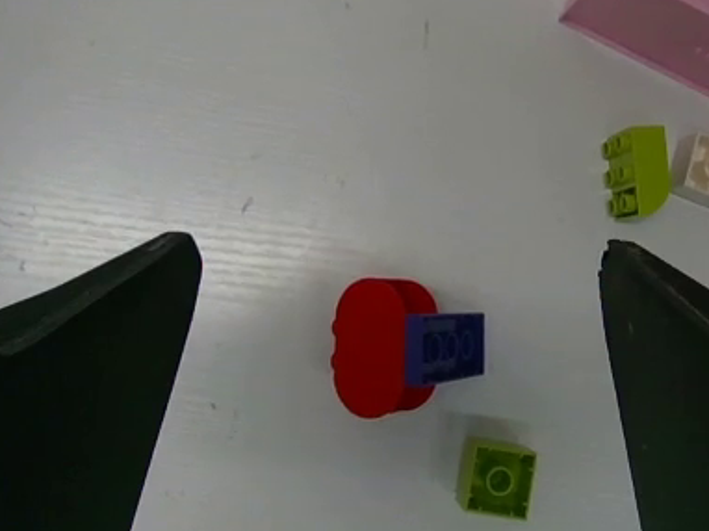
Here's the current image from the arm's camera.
Width-wise, the small lime-green lego near x=496, y=485 comes in at 37 mm.
Looking through the camera, the dark blue lego near x=446, y=342 is about 345 mm away.
The range from the camera to the small lime-green lego near x=496, y=485 is 356 mm.
The straight-line distance between the dark blue lego near x=446, y=342 and the small lime-green lego near x=496, y=485 is 78 mm.
